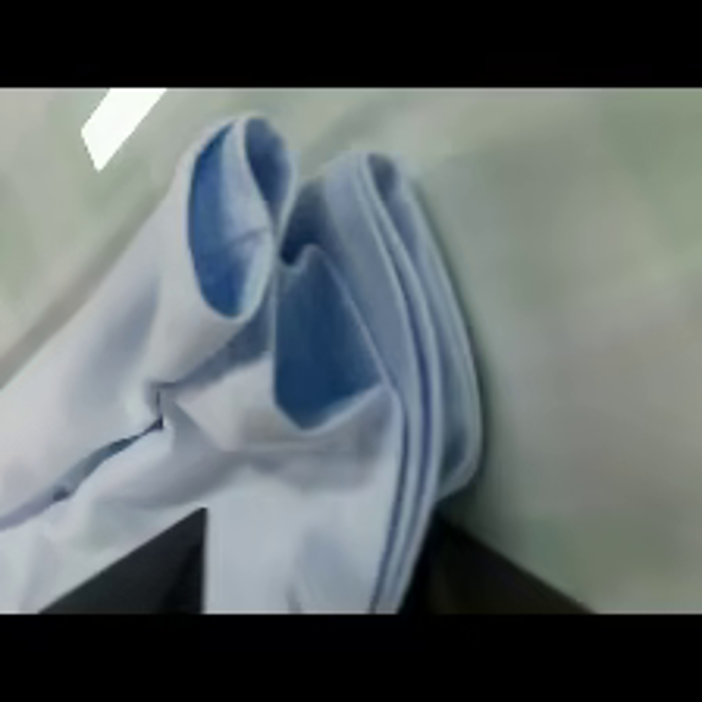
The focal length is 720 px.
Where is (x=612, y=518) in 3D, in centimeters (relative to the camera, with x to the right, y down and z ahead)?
(5.6, 2.4, 13.2)

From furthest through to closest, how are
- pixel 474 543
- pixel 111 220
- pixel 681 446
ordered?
pixel 111 220 → pixel 474 543 → pixel 681 446

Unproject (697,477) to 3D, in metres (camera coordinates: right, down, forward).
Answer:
(0.063, 0.014, 0.117)

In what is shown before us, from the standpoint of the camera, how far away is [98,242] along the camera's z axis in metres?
0.216

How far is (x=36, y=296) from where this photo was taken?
0.250 metres

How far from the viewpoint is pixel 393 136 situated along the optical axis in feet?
0.452

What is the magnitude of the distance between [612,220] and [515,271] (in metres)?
0.018

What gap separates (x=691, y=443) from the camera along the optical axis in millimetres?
116

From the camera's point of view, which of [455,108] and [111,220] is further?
[111,220]

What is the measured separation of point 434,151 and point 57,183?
0.135 meters

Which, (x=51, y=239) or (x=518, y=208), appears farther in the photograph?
(x=51, y=239)

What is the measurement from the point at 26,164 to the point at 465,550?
181mm

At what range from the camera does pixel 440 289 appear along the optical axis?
0.443 feet

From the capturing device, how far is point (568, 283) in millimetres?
122

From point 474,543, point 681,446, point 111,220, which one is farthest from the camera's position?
point 111,220

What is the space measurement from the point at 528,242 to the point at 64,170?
151 millimetres

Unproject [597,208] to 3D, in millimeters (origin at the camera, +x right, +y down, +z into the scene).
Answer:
(48, -30, 118)

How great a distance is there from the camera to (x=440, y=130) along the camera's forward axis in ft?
0.428

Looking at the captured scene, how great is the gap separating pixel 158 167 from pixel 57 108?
0.048 meters

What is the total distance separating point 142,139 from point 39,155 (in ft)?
0.179

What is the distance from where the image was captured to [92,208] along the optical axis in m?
0.213

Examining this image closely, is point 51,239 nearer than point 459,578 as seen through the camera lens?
No

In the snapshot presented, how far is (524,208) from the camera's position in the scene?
12.4cm
